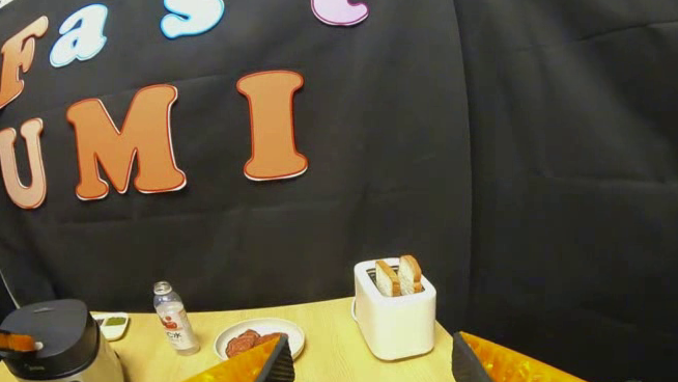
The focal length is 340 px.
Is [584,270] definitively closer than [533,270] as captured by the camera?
Yes

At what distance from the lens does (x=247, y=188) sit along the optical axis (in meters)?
0.821

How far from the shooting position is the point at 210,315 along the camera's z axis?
31.21 inches

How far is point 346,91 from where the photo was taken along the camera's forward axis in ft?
2.690

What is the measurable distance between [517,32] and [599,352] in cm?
91.8

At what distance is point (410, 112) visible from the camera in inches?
33.60

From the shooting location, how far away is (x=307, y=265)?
880 mm

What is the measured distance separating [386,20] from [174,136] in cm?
66.2

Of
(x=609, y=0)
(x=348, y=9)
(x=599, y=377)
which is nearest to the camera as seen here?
(x=609, y=0)

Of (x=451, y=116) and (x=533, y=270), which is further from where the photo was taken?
(x=451, y=116)

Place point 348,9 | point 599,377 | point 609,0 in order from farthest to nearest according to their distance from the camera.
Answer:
point 348,9
point 599,377
point 609,0

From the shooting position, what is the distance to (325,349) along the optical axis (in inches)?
23.62

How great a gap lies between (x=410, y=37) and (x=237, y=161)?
59.8 centimetres

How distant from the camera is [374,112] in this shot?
84.0 cm

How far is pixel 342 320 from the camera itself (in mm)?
722

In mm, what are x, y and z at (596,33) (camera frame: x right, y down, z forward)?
(539, -388, 468)

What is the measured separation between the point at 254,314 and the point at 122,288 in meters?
0.426

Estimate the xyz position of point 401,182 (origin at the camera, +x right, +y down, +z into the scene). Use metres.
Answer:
(0.169, -0.027, 0.885)

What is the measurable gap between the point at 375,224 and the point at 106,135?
0.792 m

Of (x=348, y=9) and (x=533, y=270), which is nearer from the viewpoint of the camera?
(x=533, y=270)

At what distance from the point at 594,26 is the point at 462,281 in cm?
90.4

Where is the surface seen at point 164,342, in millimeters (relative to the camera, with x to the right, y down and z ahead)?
(-428, 404, 637)

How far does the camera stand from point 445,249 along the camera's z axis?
94.1 cm
